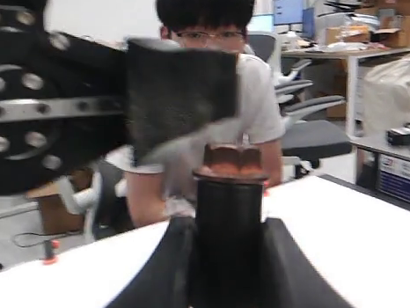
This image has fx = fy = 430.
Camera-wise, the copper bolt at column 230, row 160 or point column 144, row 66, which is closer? copper bolt at column 230, row 160
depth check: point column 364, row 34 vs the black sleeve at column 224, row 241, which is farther point column 364, row 34
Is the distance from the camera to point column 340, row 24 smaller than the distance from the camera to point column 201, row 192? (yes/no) No
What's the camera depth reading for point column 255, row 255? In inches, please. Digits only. 4.1
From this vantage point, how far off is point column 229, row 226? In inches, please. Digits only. 4.2
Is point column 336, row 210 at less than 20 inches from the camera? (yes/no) No
